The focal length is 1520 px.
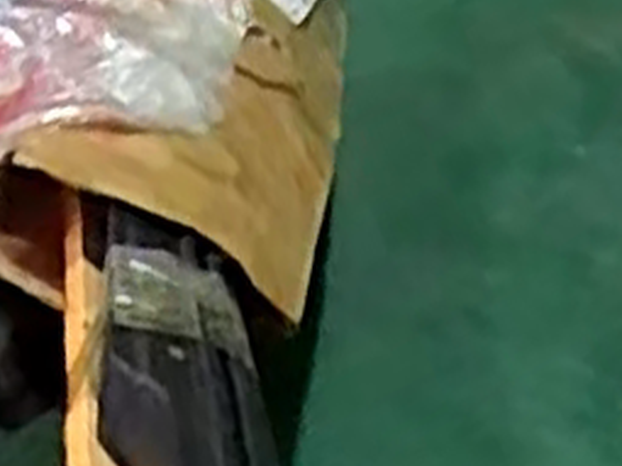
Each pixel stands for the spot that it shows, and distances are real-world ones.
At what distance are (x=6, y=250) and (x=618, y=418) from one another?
48.6 centimetres

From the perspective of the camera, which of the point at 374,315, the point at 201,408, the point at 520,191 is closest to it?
the point at 201,408

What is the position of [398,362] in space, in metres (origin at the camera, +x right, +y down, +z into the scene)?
(0.067, 0.100, 1.212)

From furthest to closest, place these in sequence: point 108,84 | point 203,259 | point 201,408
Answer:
point 108,84 > point 203,259 > point 201,408

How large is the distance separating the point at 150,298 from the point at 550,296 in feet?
1.716

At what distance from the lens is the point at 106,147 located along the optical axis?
40.66 inches

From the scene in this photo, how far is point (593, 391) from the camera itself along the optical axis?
3.992 ft

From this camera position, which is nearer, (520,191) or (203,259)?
(203,259)

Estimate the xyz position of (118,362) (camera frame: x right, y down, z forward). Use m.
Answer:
(-0.101, 0.068, 0.798)

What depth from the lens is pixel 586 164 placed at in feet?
4.776

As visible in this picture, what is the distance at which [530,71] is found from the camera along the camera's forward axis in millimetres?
1609

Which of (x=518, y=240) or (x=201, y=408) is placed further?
(x=518, y=240)

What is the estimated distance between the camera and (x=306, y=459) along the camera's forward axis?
1.112 m

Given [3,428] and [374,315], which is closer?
[3,428]

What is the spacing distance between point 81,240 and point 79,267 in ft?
0.068

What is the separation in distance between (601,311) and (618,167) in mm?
209

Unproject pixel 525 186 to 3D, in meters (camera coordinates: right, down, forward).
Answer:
(0.194, -0.043, 1.415)

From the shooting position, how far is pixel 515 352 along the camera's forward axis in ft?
4.068

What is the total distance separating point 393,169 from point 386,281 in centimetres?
18.7

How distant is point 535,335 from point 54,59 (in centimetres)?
45.3

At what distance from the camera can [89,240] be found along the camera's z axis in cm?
100.9

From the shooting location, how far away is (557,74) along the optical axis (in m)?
1.595

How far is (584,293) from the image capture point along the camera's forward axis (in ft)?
4.275
